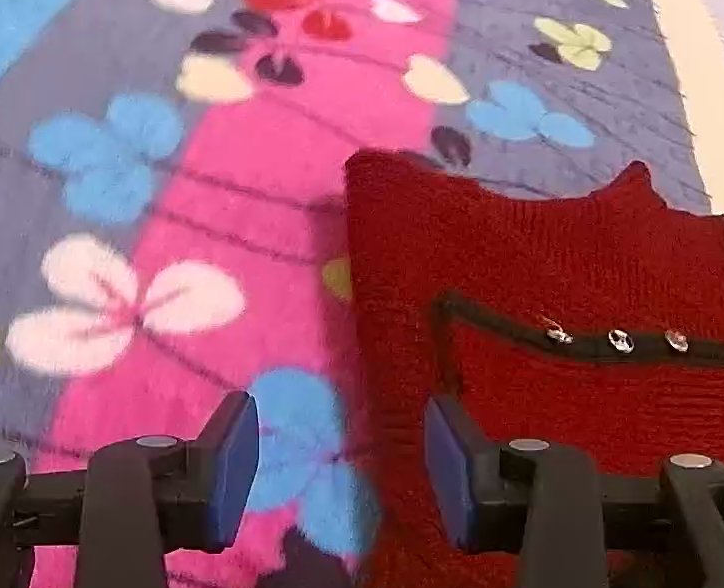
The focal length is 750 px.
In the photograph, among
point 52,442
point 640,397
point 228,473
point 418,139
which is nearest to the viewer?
point 228,473

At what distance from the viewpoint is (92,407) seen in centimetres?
23.6

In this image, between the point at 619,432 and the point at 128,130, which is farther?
the point at 128,130

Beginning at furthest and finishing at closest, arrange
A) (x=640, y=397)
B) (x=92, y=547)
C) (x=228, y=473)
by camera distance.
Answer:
1. (x=640, y=397)
2. (x=228, y=473)
3. (x=92, y=547)

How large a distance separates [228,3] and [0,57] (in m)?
0.140

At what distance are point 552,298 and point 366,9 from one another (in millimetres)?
240

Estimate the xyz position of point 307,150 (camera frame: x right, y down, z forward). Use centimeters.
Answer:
(-2.6, -6.8, 34.8)

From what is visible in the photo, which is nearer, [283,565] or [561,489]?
[561,489]

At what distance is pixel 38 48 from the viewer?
322 millimetres

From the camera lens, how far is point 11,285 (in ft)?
0.816

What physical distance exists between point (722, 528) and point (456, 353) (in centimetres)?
19.4

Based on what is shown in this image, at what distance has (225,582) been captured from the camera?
0.220 meters

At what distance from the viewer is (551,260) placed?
33.3 centimetres

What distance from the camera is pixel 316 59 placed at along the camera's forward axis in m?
0.394

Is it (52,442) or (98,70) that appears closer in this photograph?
(52,442)

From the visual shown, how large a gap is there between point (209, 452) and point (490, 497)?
0.130ft

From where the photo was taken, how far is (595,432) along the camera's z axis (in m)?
0.273

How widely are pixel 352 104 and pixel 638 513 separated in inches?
12.62

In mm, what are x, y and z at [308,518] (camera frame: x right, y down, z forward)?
(-18, 76, 243)

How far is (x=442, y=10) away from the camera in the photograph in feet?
1.583

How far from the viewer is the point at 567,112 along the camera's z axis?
0.464 m

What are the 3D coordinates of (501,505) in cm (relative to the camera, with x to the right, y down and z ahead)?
(1.9, 2.9, 9.7)

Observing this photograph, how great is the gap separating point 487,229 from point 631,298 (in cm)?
9.5
